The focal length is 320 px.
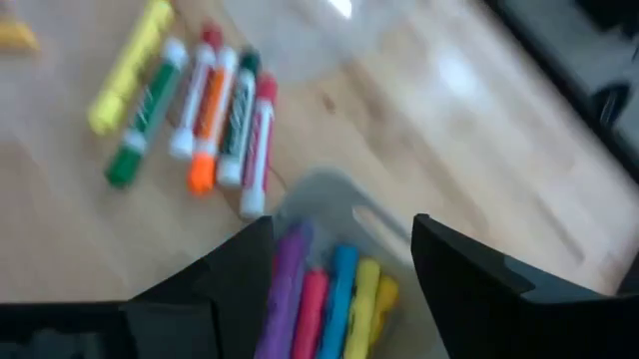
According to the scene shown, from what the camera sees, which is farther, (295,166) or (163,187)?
(295,166)

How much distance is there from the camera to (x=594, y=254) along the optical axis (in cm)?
34.2

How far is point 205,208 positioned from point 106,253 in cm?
6.9

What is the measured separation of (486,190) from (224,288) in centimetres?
32.5

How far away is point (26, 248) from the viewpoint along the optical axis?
8.07 inches

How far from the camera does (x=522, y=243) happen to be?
0.32 m

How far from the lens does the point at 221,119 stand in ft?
0.83

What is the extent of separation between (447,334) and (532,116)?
38.4cm

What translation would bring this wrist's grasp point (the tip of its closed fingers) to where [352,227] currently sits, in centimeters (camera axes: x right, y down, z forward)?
(1.4, 1.8, 12.2)

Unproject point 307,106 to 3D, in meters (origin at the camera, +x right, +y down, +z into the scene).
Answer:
(-0.010, -0.064, 0.295)

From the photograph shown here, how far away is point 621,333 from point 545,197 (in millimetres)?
367

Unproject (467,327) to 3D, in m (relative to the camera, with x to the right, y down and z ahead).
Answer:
(0.035, 0.035, 0.075)

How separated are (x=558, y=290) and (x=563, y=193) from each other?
37.1 cm

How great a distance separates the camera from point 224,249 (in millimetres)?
78

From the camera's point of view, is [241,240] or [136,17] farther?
[136,17]

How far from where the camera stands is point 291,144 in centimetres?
27.9

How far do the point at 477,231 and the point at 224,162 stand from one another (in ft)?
0.79

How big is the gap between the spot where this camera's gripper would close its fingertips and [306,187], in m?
0.09

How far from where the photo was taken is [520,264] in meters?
0.07

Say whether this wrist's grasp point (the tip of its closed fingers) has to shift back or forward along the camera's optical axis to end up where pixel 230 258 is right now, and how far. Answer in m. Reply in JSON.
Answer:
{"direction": "back", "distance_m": 0.037}

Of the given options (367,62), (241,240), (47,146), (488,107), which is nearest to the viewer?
(241,240)

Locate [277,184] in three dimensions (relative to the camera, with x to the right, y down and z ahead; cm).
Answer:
(-3.3, 0.7, 26.5)

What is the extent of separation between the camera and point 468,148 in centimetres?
33.6

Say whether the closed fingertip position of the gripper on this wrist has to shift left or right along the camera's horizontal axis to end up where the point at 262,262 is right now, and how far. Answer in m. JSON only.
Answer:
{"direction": "left", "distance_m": 0.025}

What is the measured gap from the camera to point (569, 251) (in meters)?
0.33

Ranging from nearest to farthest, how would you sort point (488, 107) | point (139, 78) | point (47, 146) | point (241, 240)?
point (241, 240) → point (47, 146) → point (139, 78) → point (488, 107)
